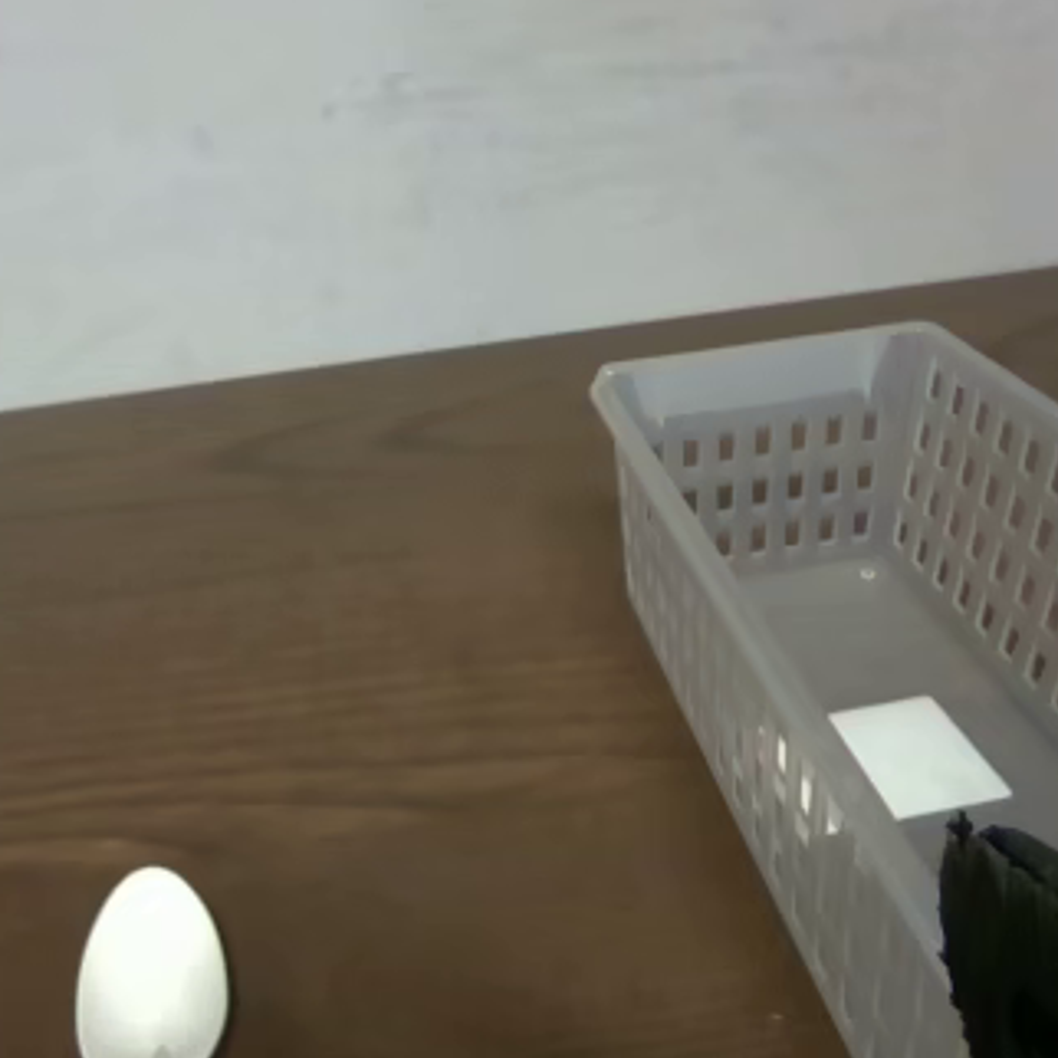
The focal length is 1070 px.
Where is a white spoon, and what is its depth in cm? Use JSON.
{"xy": [149, 993], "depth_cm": 27.7}
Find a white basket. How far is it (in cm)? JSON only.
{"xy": [901, 540], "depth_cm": 41.0}
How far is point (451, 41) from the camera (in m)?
0.531
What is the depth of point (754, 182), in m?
0.588
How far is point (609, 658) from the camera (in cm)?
38.0
